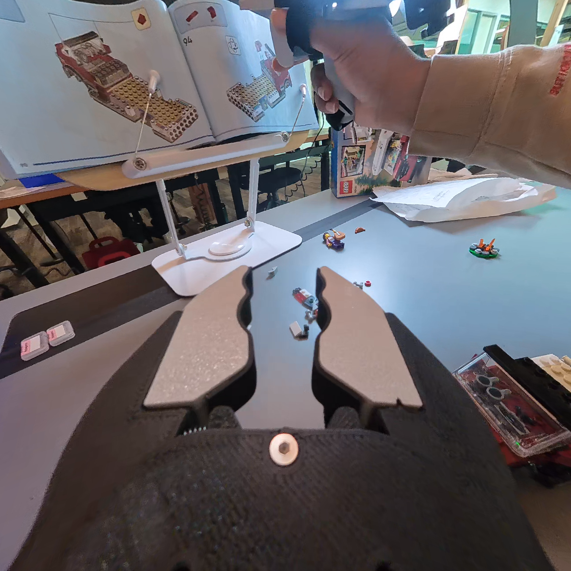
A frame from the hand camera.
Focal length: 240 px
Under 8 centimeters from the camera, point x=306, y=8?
Nope
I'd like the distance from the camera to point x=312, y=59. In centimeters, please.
The depth is 24.5 centimeters.
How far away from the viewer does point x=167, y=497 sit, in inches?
Somewhere near 1.7 inches.
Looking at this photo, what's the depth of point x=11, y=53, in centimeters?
The camera is 18.5 centimeters from point x=11, y=53.
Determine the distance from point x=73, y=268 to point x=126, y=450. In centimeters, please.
Roughly 196.8 centimeters in a straight line.
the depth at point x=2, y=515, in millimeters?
Depth: 150 millimeters.
